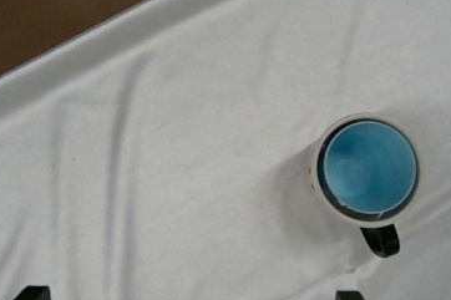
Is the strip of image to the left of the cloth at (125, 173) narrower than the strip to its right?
Yes.

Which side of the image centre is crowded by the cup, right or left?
Right.

